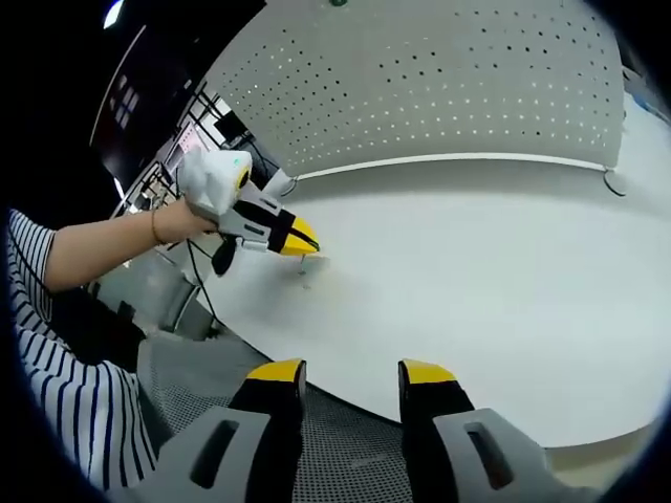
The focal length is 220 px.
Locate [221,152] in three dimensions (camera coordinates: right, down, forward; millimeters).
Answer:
(-131, -109, 183)

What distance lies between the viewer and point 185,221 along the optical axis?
0.209 meters

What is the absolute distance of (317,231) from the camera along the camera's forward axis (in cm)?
36.9

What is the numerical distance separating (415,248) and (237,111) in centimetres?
47.4

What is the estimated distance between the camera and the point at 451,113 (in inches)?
9.64

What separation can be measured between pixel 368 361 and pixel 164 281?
170.9 cm

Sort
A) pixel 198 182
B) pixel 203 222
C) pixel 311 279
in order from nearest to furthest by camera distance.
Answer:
pixel 198 182
pixel 203 222
pixel 311 279

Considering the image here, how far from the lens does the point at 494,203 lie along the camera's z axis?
0.766 feet

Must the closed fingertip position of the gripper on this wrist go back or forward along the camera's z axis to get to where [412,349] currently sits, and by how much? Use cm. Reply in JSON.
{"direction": "forward", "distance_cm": 6.7}

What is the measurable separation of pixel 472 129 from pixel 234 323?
1.639 ft

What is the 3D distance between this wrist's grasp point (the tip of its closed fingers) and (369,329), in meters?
0.103

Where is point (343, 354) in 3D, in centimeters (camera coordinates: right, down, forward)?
(-0.6, 10.5, 22.5)

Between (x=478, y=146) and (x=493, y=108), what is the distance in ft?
0.240

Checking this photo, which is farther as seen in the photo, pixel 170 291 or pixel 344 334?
pixel 170 291

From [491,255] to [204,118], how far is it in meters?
5.993

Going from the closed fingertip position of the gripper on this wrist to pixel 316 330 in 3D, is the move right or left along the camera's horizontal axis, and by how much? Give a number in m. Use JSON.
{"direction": "left", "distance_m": 0.051}

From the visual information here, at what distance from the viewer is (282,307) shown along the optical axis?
1.011 ft

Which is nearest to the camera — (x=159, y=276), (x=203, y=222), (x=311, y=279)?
(x=203, y=222)

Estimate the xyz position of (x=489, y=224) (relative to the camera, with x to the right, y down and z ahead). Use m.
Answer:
(0.166, -0.039, 0.224)

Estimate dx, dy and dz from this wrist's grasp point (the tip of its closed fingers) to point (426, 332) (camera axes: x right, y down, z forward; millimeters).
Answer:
(63, 17, 70)

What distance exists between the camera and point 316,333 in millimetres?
257

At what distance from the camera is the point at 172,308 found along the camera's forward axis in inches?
49.35

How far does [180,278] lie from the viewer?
132.8 centimetres

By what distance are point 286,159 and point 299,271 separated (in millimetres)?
304

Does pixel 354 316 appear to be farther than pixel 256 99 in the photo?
No

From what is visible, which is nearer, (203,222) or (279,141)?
(203,222)

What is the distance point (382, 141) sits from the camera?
1.136 feet
